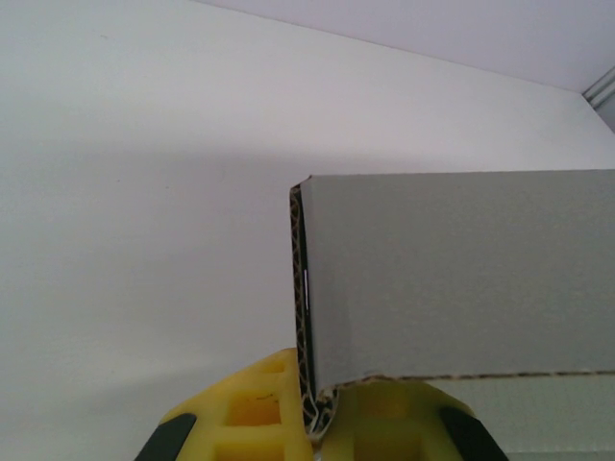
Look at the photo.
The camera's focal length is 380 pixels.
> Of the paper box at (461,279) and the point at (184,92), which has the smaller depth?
The paper box at (461,279).
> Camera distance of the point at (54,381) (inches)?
~7.1 in.
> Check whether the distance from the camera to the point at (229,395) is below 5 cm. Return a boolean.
False
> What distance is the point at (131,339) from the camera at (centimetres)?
~20.3 cm.
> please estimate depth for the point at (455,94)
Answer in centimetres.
~51.1 cm.
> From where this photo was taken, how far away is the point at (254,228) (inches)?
~10.7 in.
